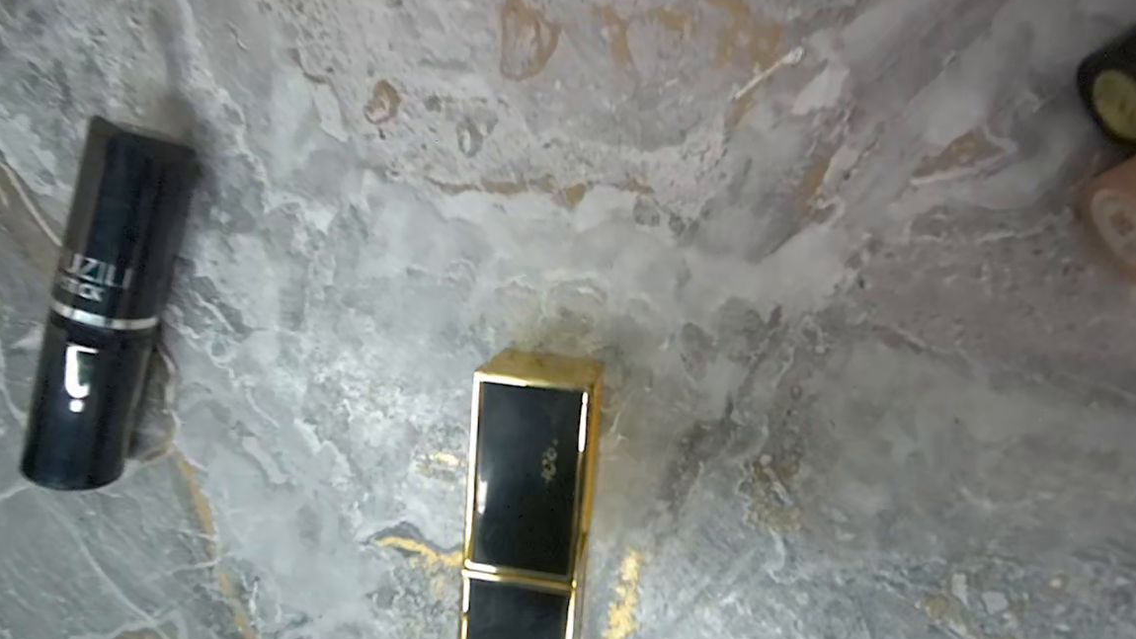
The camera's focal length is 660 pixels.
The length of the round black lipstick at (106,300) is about 7.5 centimeters.
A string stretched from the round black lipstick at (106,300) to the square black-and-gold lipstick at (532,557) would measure 10.2 centimeters.
